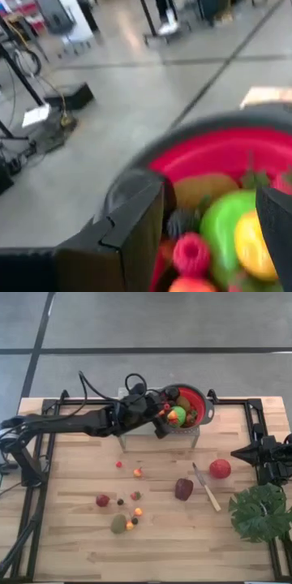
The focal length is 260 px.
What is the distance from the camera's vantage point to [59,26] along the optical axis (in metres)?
5.174

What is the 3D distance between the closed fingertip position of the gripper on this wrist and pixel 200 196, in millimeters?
110

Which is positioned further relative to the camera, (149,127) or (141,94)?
(141,94)

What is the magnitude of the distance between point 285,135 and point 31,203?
2.242m

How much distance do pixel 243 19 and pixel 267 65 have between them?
1575mm

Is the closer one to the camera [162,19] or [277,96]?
[277,96]

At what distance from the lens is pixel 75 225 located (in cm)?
179.5

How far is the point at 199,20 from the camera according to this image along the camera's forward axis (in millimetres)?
4226

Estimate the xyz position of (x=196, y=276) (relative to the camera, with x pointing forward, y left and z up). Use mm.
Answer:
(151, -30, -77)

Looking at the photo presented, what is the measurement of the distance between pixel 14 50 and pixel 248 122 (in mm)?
3196

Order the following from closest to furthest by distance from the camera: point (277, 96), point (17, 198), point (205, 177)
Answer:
point (205, 177) → point (277, 96) → point (17, 198)

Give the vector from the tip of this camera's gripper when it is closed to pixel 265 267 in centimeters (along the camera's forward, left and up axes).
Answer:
(1.3, -3.1, -3.9)

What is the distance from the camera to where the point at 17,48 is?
291.5cm

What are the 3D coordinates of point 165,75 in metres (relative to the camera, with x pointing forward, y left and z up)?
(3.063, -0.239, 0.816)

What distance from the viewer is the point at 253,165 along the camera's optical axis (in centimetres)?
24.5

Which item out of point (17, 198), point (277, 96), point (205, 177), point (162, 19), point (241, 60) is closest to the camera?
point (205, 177)

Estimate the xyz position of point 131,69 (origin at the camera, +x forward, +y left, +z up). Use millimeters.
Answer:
(3609, 177, 1031)

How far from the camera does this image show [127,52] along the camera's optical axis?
4.260 m

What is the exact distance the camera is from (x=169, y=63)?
3308 mm

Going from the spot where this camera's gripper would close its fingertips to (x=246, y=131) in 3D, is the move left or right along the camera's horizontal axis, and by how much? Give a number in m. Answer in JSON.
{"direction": "right", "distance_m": 0.070}

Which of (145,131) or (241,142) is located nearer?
(241,142)

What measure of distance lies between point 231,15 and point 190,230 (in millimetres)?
4459

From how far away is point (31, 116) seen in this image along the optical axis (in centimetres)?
318.2

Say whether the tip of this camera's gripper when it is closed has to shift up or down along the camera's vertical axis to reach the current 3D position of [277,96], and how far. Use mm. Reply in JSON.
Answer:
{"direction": "up", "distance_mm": 140}

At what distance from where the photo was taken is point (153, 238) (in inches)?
3.50

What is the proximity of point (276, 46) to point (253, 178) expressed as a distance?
295.7 cm

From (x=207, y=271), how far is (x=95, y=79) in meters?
3.870
